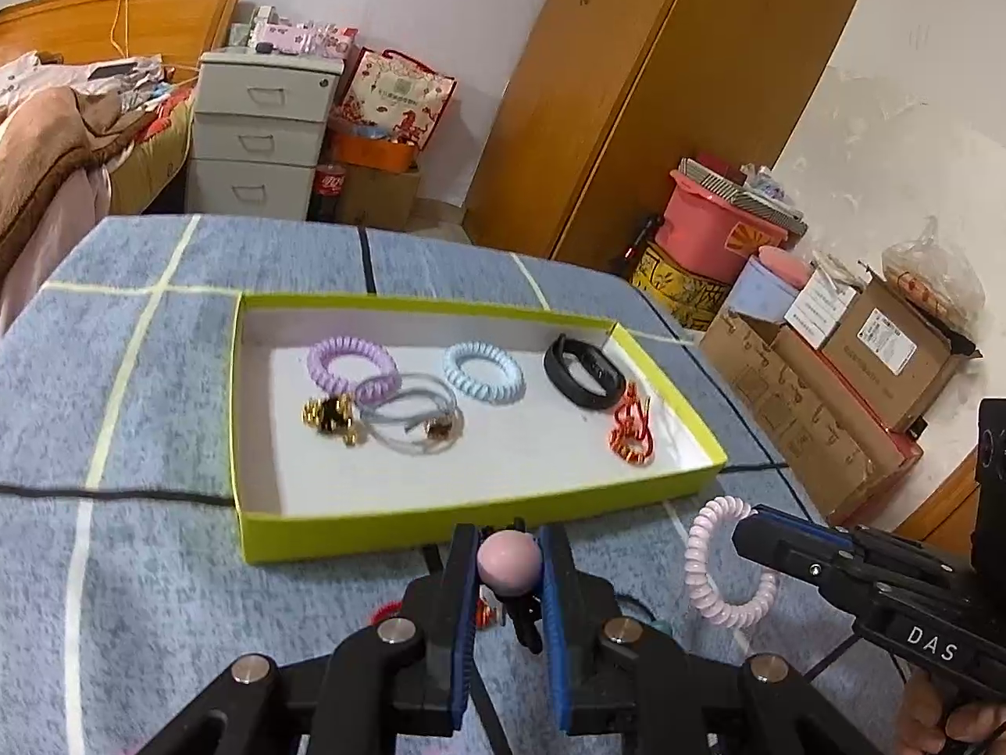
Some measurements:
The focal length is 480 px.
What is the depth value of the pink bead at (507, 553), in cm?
10.5 centimetres
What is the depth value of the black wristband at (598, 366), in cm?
34.7 centimetres
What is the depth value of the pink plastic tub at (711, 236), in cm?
102.2 centimetres
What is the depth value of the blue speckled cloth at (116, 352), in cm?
20.4 centimetres
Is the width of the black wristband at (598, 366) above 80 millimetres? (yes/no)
no
